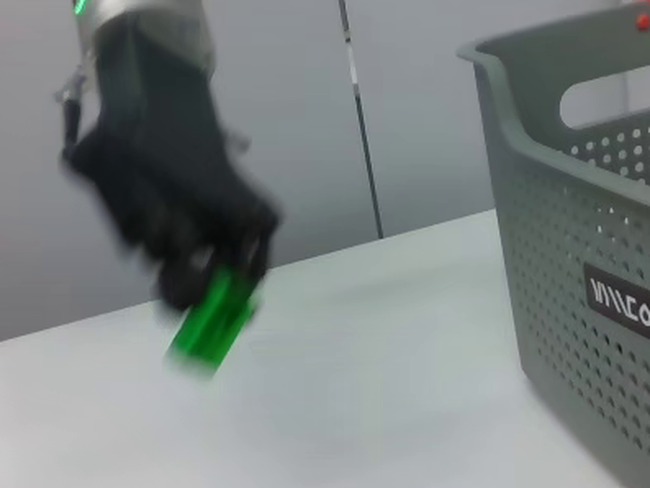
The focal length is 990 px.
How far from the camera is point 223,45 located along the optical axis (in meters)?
0.91

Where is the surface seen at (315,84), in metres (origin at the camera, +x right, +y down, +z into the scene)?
(-0.009, -0.149, 0.929)

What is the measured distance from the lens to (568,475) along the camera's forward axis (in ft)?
1.61

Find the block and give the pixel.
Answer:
[210,320]

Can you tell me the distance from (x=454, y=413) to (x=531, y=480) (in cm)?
8.1

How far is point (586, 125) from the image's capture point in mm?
591

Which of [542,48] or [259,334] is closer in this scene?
[542,48]

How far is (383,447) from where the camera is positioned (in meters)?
0.55

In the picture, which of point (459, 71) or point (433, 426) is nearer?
point (433, 426)

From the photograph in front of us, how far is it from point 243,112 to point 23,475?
0.44 metres

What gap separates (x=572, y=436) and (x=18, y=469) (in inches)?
12.79

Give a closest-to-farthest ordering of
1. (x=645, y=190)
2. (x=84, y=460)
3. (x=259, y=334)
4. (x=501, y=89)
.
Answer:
(x=645, y=190)
(x=501, y=89)
(x=84, y=460)
(x=259, y=334)

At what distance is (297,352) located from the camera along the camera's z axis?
68.2 cm

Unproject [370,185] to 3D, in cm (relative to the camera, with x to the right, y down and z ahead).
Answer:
(4.5, -5.7, 97.0)

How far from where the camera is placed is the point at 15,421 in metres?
0.66

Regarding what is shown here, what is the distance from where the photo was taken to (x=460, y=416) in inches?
22.17

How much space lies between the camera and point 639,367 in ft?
1.39

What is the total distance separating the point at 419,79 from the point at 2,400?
0.48 m
